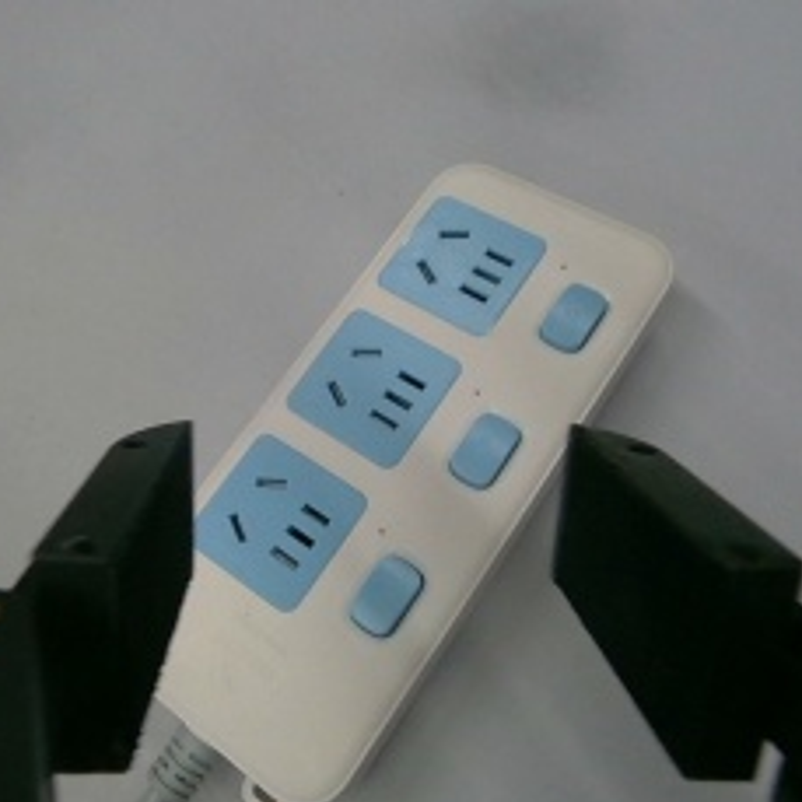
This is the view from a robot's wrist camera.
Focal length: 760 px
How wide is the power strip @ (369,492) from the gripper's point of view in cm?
6.9
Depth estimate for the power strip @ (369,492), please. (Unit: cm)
18.3
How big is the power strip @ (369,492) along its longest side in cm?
16.1
